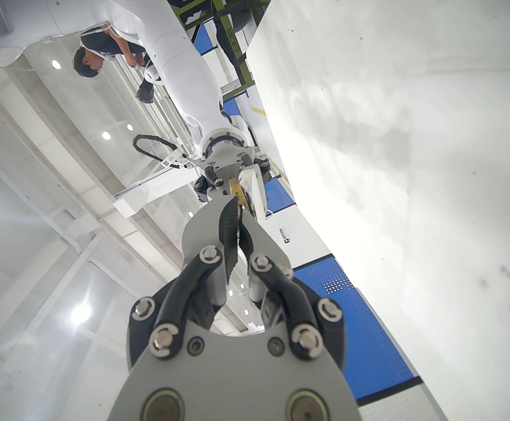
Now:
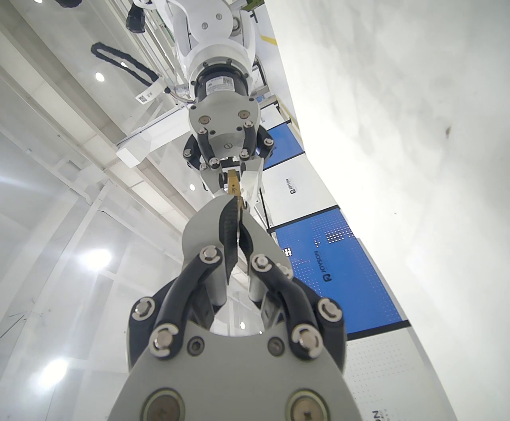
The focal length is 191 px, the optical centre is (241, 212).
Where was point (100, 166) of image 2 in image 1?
[95, 215]
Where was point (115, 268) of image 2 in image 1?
[95, 326]
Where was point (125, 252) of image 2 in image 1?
[109, 307]
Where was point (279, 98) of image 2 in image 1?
[268, 157]
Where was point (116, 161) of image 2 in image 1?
[112, 211]
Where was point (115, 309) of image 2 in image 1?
[91, 375]
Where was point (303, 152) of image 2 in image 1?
[294, 203]
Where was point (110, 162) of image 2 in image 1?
[106, 212]
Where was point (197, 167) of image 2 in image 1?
moved
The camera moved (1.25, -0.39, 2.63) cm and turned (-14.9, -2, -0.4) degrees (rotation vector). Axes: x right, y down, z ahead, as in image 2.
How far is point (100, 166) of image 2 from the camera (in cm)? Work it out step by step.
In image 1: (95, 215)
Lens distortion: small
Without the rotation = (95, 215) rotated by (14.9, 2, 0.4) degrees = (101, 164)
Disparity in y = 164 − 166 = -2 px, too small to triangulate
Depth by eye ≈ 360.4 cm
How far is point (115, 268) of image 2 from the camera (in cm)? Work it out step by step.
In image 1: (95, 326)
Lens distortion: too large to triangulate
Depth by eye ≈ 322.5 cm
